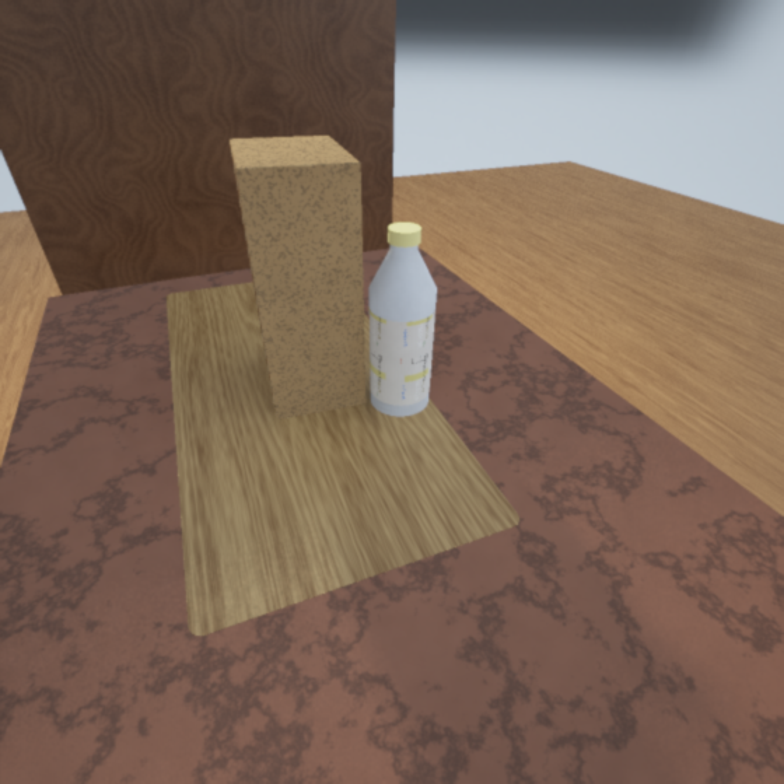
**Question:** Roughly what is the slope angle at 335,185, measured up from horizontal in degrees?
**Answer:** 90

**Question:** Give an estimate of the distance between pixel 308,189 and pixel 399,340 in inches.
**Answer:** 6

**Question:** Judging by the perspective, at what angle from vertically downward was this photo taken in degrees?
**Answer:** 53

